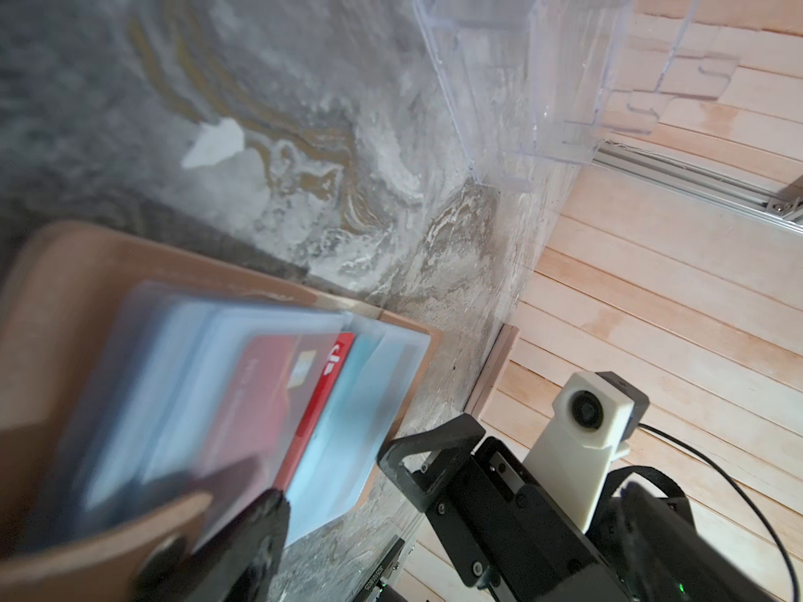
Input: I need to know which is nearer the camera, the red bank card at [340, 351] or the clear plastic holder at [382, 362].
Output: red bank card
